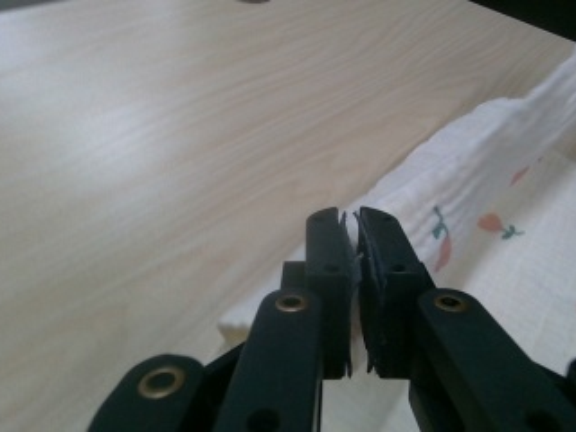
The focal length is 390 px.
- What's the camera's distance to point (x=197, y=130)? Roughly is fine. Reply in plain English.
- The camera is separated from point (x=197, y=130) by 28cm.
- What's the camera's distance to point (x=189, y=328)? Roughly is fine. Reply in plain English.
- The camera is separated from point (x=189, y=328) by 19cm.
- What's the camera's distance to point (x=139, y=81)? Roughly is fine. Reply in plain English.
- The camera is separated from point (x=139, y=81) by 32cm.
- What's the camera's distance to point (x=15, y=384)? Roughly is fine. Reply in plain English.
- The camera is separated from point (x=15, y=384) by 17cm.
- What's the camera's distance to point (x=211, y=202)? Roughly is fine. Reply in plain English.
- The camera is separated from point (x=211, y=202) by 24cm.
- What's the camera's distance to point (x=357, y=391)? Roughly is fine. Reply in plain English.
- The camera is separated from point (x=357, y=391) by 17cm.
